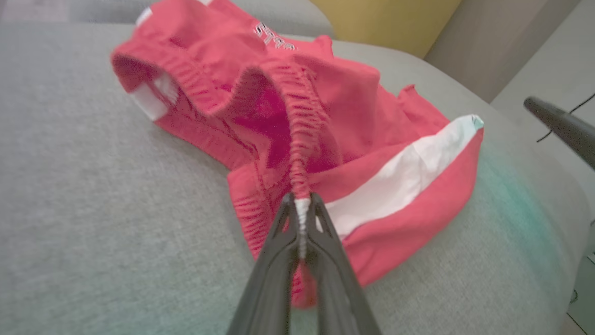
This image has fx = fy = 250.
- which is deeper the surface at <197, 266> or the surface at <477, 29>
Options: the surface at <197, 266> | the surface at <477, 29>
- the surface at <477, 29>
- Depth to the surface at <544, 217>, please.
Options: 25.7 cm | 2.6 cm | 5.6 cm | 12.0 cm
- 25.7 cm
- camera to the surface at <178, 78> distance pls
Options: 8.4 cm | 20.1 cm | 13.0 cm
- 13.0 cm
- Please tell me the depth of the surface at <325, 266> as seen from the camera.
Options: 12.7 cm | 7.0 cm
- 7.0 cm
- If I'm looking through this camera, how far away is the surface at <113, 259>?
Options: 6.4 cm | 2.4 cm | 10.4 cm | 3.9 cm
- 10.4 cm
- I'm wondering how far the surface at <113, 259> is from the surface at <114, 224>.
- 1.7 cm
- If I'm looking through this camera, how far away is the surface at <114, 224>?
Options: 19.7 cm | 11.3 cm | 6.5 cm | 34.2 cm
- 11.3 cm
